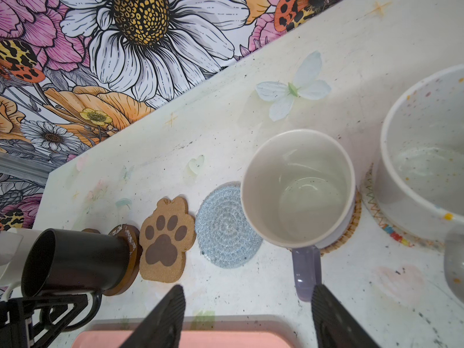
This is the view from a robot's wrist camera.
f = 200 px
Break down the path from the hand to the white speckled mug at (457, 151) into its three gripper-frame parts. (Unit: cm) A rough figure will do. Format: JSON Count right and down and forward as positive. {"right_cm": 18, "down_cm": -3, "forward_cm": 10}
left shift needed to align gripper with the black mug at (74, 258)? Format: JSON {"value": true}
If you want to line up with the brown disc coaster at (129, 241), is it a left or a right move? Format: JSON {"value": "left"}
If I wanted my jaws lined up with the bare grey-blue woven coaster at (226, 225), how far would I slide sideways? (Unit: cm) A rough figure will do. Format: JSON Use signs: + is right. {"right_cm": -3}
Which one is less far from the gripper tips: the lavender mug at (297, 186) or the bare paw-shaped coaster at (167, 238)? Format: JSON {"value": "lavender mug"}
